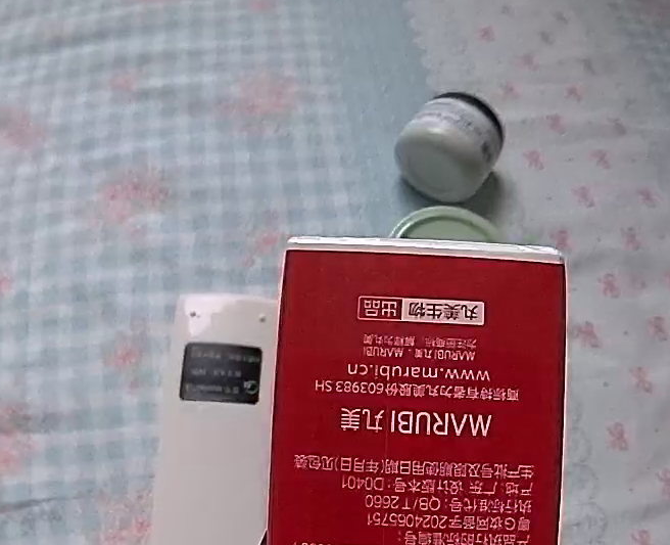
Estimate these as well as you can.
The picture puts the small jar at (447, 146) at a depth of 33.8 cm.
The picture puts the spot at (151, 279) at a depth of 34.0 cm.
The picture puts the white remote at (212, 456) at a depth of 28.2 cm.
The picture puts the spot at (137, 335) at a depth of 32.4 cm.
